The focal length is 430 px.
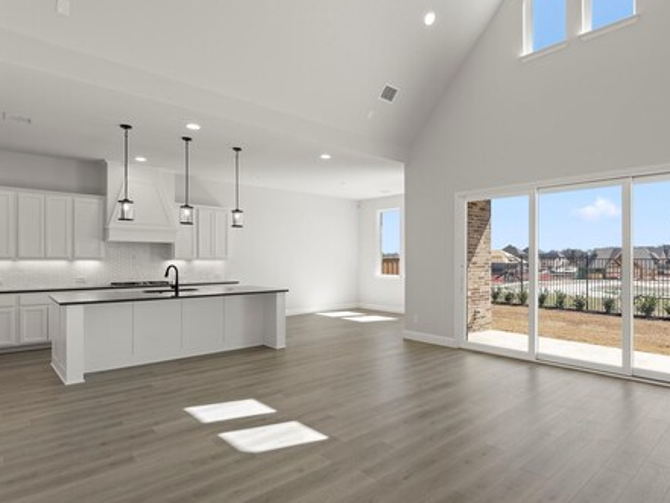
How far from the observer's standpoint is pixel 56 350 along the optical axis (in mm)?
5485

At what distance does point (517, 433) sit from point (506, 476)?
0.69 metres

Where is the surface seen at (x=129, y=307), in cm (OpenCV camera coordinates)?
(-248, 70, 557)

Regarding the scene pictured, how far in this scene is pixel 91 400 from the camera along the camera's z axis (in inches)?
169

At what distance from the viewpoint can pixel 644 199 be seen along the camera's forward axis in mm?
4370

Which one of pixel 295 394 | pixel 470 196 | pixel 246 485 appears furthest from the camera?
pixel 470 196

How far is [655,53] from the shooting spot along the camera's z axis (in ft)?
13.9

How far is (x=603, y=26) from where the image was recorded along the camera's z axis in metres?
4.65

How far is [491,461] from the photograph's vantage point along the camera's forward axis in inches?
107

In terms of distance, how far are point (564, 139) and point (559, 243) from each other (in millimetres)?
1300

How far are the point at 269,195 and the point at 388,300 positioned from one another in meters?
3.82

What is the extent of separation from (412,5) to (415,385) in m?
4.34

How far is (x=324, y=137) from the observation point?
6028 millimetres

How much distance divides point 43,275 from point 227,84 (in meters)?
4.51

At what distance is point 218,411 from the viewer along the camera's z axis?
3874mm

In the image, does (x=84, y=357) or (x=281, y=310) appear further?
(x=281, y=310)

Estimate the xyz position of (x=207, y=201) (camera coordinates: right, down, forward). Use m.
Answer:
(-2.52, -1.01, 9.01)

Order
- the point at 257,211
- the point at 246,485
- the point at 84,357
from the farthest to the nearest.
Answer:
the point at 257,211, the point at 84,357, the point at 246,485

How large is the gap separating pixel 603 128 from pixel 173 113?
4.91m

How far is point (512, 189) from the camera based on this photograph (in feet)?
18.2

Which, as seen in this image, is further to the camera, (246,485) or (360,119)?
(360,119)

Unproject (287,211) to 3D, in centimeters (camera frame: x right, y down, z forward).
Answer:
(-106, -93, 1032)
